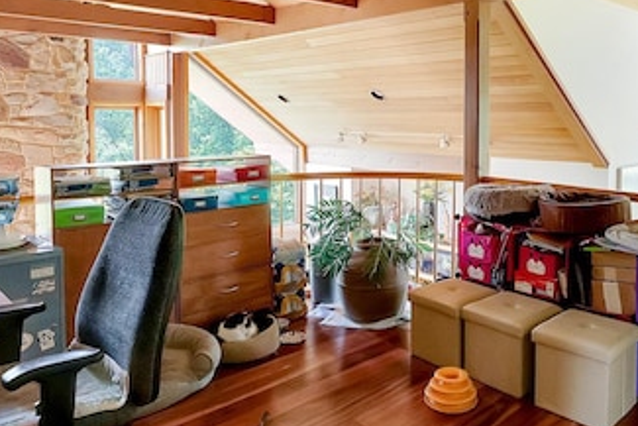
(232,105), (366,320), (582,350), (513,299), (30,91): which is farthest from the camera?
(232,105)

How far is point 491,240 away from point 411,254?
27.9 inches

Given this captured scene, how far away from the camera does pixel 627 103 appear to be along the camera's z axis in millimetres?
5334

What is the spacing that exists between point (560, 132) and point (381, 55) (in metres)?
1.89

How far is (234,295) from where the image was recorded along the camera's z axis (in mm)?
3715

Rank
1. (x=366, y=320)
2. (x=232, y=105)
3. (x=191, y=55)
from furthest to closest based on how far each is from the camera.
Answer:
(x=232, y=105) → (x=191, y=55) → (x=366, y=320)

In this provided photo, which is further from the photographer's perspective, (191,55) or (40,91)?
(191,55)

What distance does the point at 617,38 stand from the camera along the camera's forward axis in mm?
4988

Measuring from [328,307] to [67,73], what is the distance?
3.28m

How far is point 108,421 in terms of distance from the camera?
1797mm

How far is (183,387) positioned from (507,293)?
169 cm

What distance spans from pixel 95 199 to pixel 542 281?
2.54 meters

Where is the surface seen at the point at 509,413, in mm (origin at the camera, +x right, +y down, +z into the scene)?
(881, 904, 2562)

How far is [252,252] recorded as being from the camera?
376 centimetres

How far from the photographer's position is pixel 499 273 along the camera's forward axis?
10.1 ft

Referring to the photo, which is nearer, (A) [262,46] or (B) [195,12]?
(B) [195,12]

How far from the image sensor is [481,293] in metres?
3.02

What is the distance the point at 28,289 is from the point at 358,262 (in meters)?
1.76

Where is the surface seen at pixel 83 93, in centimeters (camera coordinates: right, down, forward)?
(-214, -115, 553)

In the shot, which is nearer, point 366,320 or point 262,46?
point 366,320

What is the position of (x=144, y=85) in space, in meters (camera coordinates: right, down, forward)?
(-1.76, -1.36, 6.04)

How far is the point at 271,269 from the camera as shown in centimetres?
386

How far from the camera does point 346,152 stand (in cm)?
774
